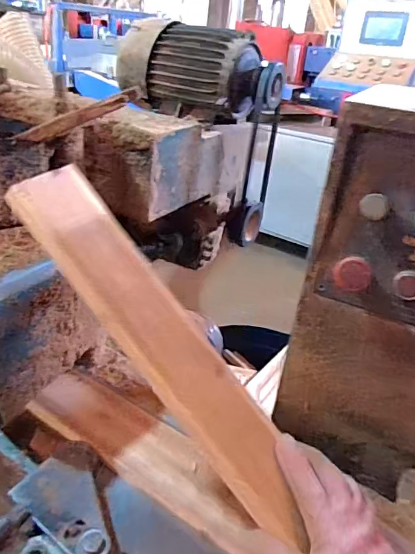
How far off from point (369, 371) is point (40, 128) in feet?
1.654

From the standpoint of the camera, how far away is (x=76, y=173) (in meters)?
0.459

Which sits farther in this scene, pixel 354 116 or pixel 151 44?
pixel 151 44

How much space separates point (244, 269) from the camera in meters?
2.953

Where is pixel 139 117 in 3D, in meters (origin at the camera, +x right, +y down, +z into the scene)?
(-0.111, -0.257, 0.702)

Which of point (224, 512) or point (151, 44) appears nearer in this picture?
point (224, 512)

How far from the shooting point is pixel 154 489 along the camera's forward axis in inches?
20.59

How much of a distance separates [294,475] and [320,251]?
0.240 meters

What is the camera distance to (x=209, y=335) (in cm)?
130.1

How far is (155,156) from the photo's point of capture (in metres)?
0.651

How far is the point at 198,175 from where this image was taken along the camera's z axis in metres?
0.795

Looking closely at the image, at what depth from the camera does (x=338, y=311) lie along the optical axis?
560mm

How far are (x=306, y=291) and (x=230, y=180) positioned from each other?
0.411 metres

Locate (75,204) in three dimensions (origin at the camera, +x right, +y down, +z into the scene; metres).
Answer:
(-0.130, -0.071, 0.429)

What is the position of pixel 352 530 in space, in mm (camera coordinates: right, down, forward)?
(127, 223, 433)

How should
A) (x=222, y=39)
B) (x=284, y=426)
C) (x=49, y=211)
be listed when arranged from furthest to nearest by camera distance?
(x=222, y=39), (x=284, y=426), (x=49, y=211)

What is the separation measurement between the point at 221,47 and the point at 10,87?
1.201ft

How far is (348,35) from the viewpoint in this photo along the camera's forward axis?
94.36 inches

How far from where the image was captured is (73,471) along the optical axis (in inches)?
20.37

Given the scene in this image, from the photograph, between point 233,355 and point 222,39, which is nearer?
point 222,39

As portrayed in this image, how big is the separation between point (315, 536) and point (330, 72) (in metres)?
2.288

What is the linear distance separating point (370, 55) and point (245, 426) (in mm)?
2395

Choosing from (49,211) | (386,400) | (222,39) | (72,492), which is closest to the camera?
(49,211)
